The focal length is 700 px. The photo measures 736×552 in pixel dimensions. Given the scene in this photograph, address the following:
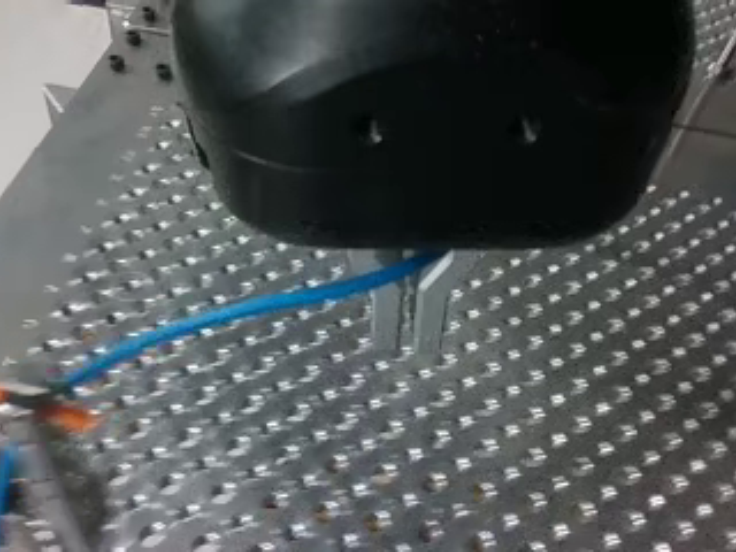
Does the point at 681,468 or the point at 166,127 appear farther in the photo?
the point at 166,127

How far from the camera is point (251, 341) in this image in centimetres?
31.2

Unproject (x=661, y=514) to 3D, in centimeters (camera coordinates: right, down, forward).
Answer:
(11.7, 9.5, 28.1)

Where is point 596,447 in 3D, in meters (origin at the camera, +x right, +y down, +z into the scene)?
(0.097, 0.073, 0.297)

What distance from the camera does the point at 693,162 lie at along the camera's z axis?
44.0 cm

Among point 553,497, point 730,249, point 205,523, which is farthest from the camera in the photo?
point 730,249

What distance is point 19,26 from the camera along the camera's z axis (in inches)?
18.14

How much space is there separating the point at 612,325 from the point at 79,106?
31.7 centimetres

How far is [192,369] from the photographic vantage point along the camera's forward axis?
0.977 feet

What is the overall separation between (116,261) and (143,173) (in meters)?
0.06

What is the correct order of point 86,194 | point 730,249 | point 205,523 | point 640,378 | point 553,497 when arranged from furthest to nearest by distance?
point 730,249 → point 86,194 → point 640,378 → point 553,497 → point 205,523

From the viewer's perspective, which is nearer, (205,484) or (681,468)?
(205,484)

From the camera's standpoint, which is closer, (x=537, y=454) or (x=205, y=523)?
(x=205, y=523)

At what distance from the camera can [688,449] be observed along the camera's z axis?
0.30 m

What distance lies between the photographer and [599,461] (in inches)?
11.54

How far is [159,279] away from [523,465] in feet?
0.60

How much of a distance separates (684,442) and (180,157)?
0.948 ft

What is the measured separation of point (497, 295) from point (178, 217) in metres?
0.17

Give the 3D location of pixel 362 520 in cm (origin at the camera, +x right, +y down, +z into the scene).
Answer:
(-0.2, 9.3, 26.4)

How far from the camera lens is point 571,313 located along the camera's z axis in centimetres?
34.7

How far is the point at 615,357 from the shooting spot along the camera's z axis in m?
0.33

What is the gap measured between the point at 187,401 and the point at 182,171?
0.14 metres

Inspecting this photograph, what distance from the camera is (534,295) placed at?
35.0 centimetres
